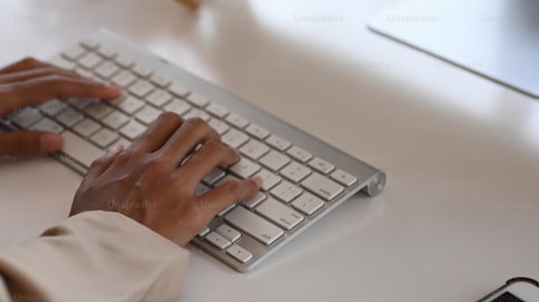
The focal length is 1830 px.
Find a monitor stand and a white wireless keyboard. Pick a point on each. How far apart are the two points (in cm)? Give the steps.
Monitor stand: pixel (499, 24), depth ≈ 127.9 cm
White wireless keyboard: pixel (238, 124), depth ≈ 115.7 cm
Gap in the image plane ≈ 19.7 cm
Depth gap = 127.9 − 115.7 = 12.2 cm
Straight-line distance = √(gap in the image plane² + depth gap²) = √(19.7² + 12.2²) = 23.2 cm
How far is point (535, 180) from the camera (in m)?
1.129
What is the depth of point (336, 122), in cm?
119.0
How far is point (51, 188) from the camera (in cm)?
113.0
